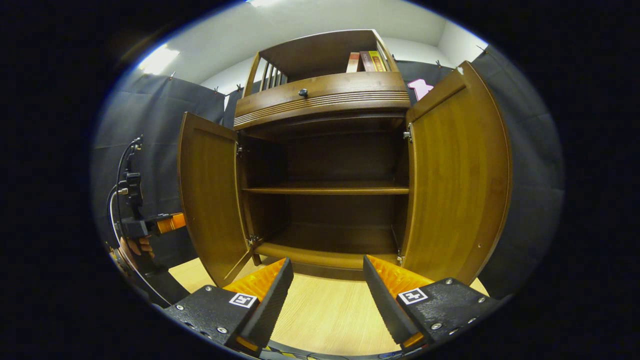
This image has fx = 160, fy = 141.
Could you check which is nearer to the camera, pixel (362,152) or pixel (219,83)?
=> pixel (362,152)
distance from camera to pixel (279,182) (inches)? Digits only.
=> 31.2
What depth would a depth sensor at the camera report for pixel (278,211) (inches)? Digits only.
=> 32.7
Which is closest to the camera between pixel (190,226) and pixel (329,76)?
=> pixel (190,226)
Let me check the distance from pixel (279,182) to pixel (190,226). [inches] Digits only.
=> 20.6
